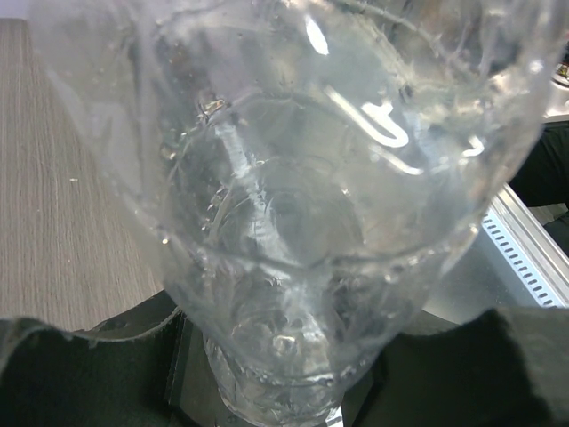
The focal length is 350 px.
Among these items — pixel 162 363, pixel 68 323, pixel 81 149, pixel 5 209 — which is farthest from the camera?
pixel 81 149

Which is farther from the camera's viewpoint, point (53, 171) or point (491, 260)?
point (491, 260)

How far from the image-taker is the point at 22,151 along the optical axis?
1.407 ft

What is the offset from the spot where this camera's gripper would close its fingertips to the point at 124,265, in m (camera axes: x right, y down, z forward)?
(-0.173, 0.037, 0.233)

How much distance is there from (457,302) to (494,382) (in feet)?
1.574

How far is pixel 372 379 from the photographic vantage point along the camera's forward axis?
7.8cm

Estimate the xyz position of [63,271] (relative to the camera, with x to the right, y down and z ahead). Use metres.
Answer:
(-0.232, 0.059, 0.361)

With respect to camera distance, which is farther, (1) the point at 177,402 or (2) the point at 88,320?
(2) the point at 88,320

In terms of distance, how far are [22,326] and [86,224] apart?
1.358 feet

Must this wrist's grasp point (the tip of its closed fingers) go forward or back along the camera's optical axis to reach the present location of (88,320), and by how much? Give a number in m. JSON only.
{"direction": "forward", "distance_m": 0.192}

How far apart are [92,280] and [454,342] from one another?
0.394m

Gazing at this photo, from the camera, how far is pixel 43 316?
334 millimetres

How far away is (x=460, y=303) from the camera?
46.1 centimetres

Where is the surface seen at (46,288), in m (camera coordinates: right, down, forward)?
(-0.241, 0.074, 0.348)

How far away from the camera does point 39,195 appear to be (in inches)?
15.84

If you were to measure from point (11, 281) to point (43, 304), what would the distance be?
0.137ft

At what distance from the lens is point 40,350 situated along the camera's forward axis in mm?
38

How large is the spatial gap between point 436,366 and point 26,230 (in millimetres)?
445

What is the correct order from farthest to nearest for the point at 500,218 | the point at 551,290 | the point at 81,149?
the point at 500,218
the point at 551,290
the point at 81,149

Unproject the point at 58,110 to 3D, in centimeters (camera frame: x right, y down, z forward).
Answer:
(-31.5, -14.5, 47.9)

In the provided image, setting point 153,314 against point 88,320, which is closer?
point 153,314

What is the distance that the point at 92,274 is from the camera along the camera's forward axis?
367 mm

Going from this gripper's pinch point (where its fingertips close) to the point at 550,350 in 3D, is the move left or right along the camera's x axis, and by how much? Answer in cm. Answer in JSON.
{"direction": "right", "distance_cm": 2.9}

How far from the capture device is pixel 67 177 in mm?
425

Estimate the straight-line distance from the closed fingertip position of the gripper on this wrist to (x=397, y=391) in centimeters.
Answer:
9.0

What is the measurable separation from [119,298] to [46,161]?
0.209 m

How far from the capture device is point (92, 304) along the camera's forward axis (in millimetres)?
350
